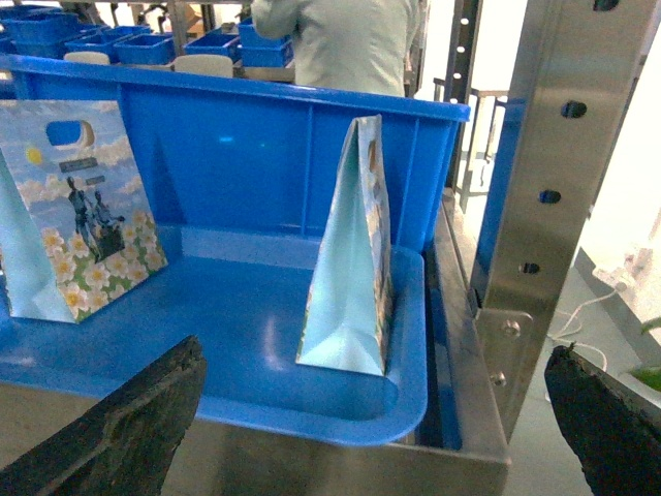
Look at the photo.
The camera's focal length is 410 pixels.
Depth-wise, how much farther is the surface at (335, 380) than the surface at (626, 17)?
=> 6.4 cm
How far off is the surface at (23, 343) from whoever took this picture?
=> 28.4 cm
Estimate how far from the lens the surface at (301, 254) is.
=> 42.0 cm
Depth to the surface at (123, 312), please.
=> 32.5 cm
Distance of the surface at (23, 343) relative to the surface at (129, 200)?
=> 14.0 cm
